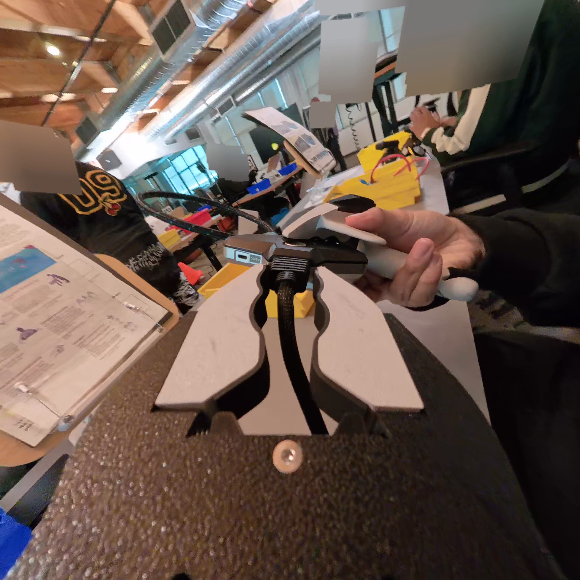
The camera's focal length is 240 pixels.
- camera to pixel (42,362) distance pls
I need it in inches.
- 15.6 in
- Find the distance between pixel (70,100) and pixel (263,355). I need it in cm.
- 703.8 cm
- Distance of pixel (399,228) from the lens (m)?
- 0.203 m
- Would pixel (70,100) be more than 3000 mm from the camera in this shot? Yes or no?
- Yes
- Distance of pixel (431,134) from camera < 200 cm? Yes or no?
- Yes
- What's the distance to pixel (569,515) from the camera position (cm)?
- 20.5 cm
